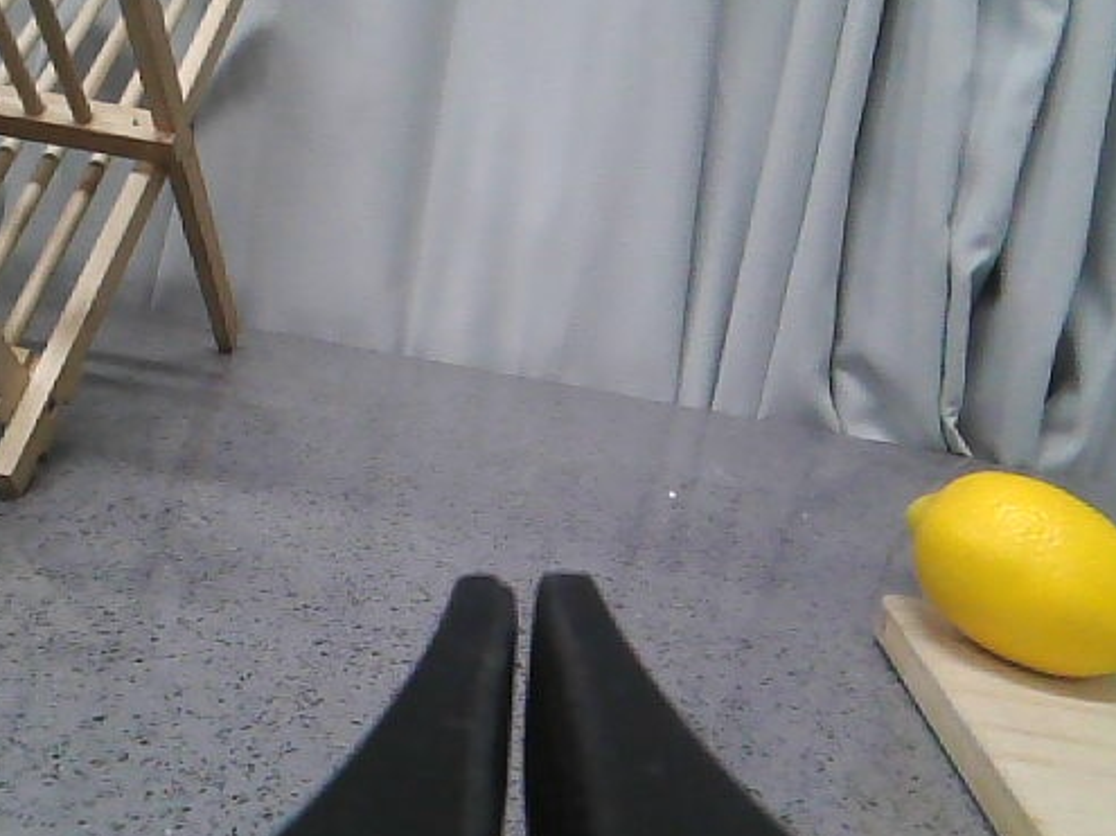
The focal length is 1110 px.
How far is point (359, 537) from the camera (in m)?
0.47
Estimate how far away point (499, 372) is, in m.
0.79
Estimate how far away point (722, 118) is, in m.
0.77
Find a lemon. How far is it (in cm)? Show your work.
Position in the image: (1024, 564)
Edge pixels: (994, 652), (1080, 502)
Size in pixels = sqrt((1080 - 994)^2 + (652 - 502)^2) = 173 px
Real size: about 6.2 cm
Distance = focal length * real size / size in pixels = 1110 * 6.2 / 173 = 39.8 cm
